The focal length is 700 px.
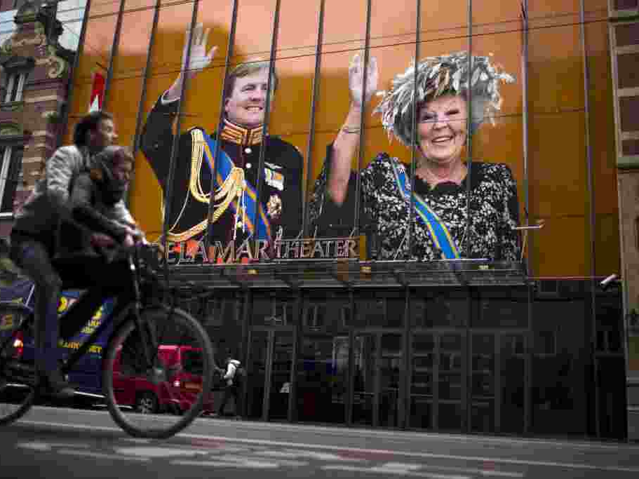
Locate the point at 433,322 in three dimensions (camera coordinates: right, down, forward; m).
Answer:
(3.03, 2.23, 18.70)

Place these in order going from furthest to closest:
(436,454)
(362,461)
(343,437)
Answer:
(343,437) → (436,454) → (362,461)

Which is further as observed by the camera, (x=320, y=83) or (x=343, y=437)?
(x=320, y=83)

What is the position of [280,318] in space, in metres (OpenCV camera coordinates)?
(-1.12, 2.29, 20.12)

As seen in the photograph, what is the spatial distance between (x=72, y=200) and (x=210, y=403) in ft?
4.32

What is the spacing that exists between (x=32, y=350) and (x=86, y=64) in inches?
910

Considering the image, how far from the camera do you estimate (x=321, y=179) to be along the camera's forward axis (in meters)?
20.5

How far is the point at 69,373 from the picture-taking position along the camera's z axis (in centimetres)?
414

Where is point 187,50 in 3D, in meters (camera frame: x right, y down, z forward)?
(-4.44, -6.35, 23.37)

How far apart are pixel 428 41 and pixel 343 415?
36.2 ft

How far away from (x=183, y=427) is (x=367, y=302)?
15966 millimetres

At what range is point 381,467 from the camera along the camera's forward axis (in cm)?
332

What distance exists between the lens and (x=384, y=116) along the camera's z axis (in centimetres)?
2041

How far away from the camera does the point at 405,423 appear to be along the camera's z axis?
1826 cm

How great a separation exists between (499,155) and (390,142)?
3.10 m

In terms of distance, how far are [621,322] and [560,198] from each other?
3.52 meters

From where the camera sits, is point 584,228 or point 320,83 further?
point 320,83

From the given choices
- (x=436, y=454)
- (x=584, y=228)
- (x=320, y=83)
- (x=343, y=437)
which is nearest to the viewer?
(x=436, y=454)

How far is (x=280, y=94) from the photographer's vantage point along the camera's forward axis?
71.1 feet

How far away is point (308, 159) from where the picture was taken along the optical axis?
20701mm

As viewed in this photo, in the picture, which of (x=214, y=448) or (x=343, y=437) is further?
(x=343, y=437)

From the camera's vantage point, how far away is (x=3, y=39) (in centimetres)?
2653

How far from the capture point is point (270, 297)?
20.4 m
